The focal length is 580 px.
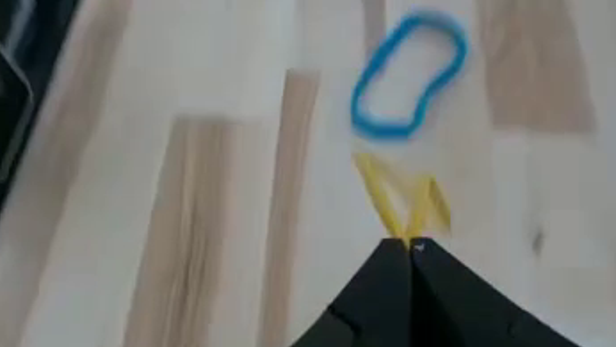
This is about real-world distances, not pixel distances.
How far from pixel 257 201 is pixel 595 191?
0.433 ft

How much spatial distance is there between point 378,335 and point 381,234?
0.146 meters

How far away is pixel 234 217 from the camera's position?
0.216 m

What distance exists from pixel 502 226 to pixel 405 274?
0.458 feet

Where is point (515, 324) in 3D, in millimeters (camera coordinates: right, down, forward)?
(25, 18, 69)

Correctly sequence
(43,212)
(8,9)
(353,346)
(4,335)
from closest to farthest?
(353,346), (4,335), (43,212), (8,9)

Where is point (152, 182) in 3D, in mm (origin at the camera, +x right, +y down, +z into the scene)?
(-58, 3, 224)

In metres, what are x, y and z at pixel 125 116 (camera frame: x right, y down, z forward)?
(-0.073, -0.023, 0.240)

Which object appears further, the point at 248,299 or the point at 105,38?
the point at 105,38

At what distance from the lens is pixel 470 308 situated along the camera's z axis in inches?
2.91

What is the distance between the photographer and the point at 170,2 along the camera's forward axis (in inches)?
10.71

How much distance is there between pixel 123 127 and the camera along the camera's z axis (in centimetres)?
23.7

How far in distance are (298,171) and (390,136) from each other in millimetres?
41

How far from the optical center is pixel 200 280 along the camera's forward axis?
0.669 ft

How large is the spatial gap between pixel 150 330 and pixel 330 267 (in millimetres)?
63

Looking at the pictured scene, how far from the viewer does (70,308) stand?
0.200 meters

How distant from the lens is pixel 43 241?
21.2 cm

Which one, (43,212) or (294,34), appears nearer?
(43,212)

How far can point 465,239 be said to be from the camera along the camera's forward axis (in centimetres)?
21.0

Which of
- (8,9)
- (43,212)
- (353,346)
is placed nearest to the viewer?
(353,346)

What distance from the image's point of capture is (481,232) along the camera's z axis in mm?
212

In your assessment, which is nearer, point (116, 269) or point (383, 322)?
point (383, 322)

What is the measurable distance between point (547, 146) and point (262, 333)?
13.5cm
